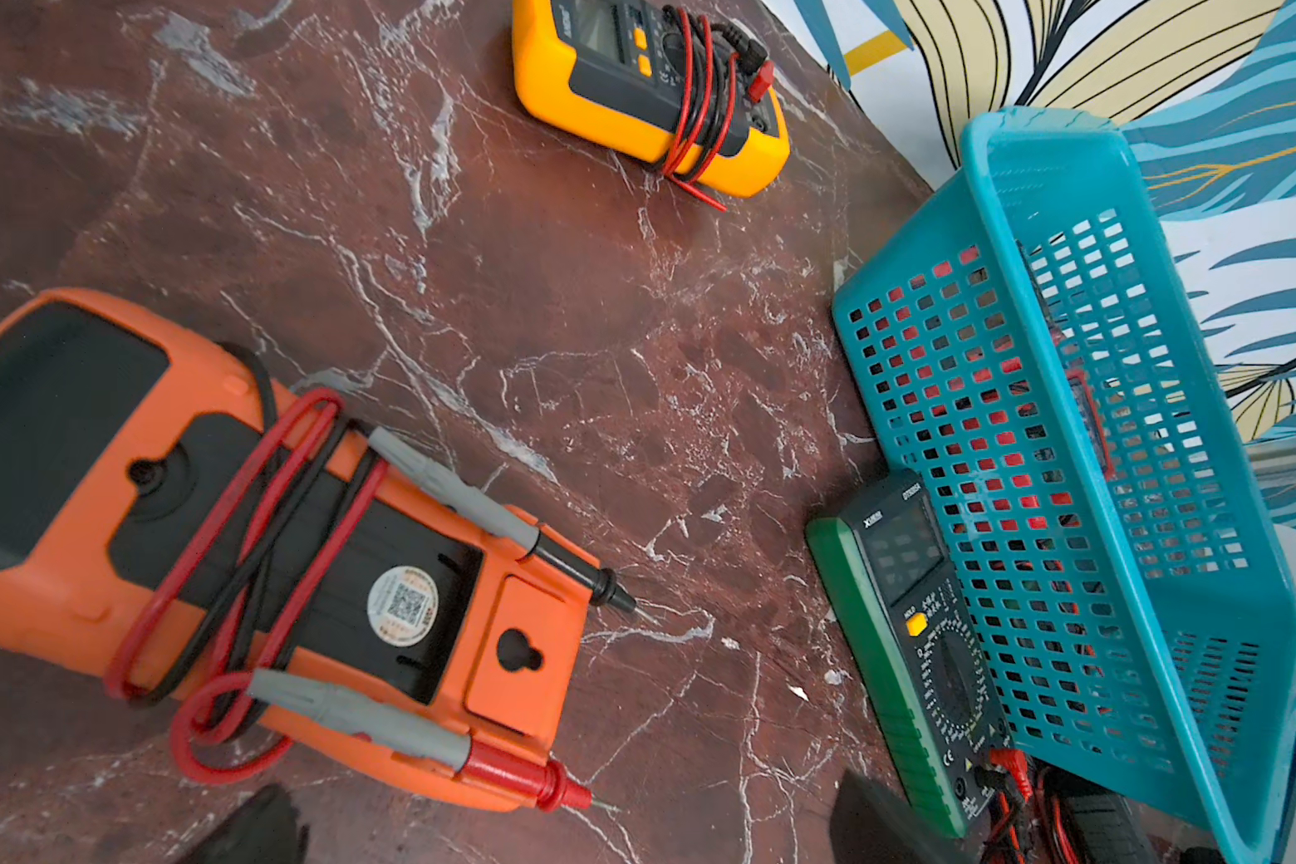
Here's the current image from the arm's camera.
[request] what move in the camera's directions, left/right, up/down and forward/back, gets the green-edged multimeter @ (882, 561) to where the orange multimeter @ (30, 502) is?
A. 0.274 meters to the left, then 0.033 meters up, then 0.173 meters back
B. 0.274 meters to the right, then 0.033 meters down, then 0.173 meters back
C. 0.274 meters to the right, then 0.033 meters up, then 0.173 meters back
D. 0.274 meters to the left, then 0.033 meters down, then 0.173 meters back
[reply] A. 0.274 meters to the left, then 0.033 meters up, then 0.173 meters back
[request] To place the orange multimeter @ (30, 502) at the basket @ (1015, 326), which direction across the image would it travel, left or right?
A. right
B. left
[reply] A. right
[request] Is the orange multimeter @ (30, 502) supposed to come closer to the camera or go farther from the camera to get to the basket @ (1015, 326)?
A. farther
B. closer
[reply] A. farther
[request] Looking at the frame, which way is the green-edged multimeter @ (882, 561) from the basket @ (1015, 326), up or down?
A. down
B. up
[reply] A. down
